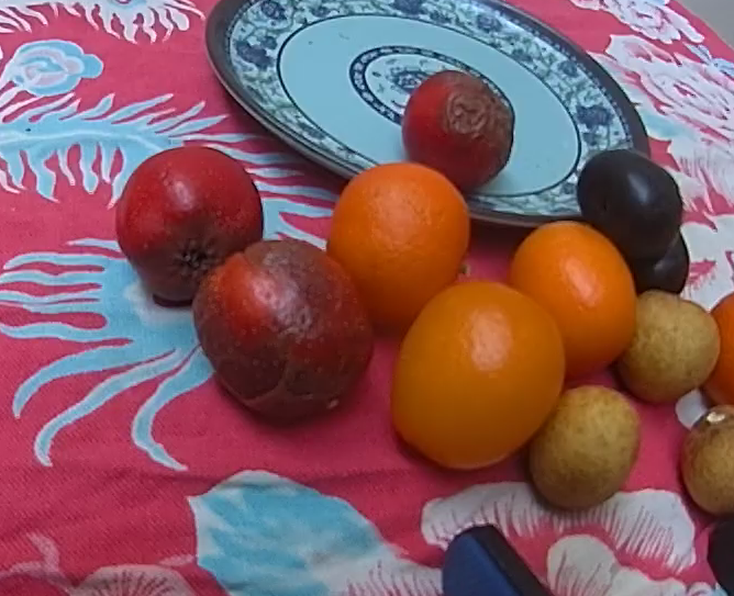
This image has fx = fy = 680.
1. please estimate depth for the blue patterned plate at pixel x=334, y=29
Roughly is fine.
23cm or so.
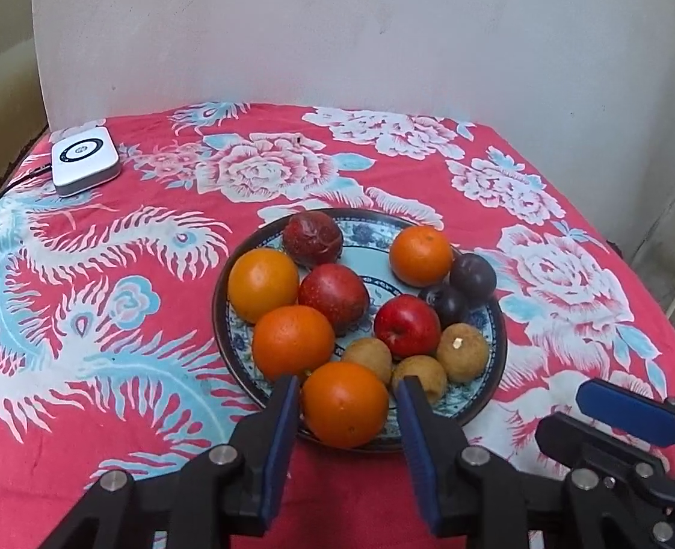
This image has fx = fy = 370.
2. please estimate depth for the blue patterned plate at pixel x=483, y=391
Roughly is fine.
15cm or so.
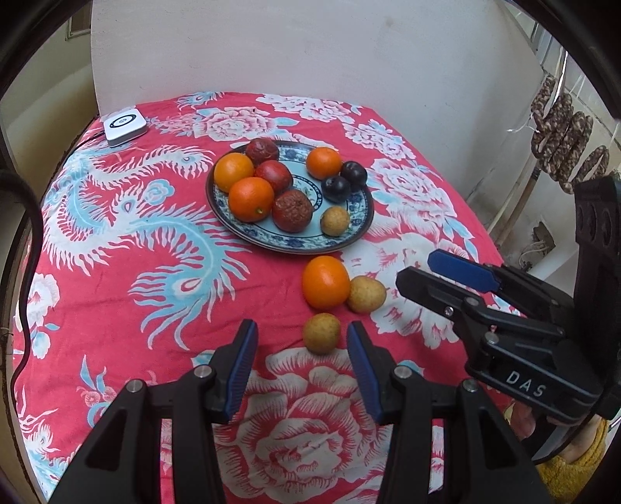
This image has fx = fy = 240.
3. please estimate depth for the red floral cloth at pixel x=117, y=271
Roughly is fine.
14cm or so.
